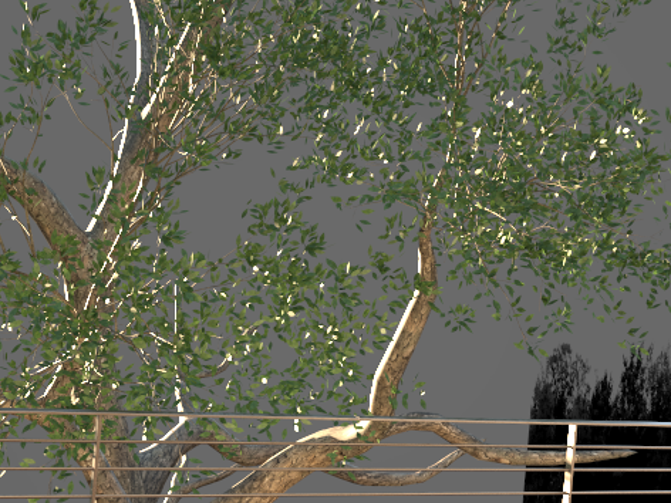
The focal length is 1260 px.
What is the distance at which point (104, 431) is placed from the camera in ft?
21.8

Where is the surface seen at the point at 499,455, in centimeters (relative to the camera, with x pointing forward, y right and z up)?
(1177, 155, -193)

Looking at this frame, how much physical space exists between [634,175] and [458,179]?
1784 mm

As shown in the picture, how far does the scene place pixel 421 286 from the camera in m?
8.04

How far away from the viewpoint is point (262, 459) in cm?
1366

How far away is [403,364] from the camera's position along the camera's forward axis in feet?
31.9

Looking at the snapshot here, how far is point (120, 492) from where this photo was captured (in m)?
10.3

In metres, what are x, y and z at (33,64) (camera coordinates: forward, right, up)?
(7.06, -1.63, 1.02)

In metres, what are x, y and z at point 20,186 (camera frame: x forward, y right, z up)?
(11.42, -2.76, 0.57)

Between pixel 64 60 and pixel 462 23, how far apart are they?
244cm

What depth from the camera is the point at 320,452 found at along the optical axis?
10.8 meters

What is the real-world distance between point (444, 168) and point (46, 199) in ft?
15.5

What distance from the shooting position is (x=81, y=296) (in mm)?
11962

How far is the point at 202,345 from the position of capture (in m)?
6.74

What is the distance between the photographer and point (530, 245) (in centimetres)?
699
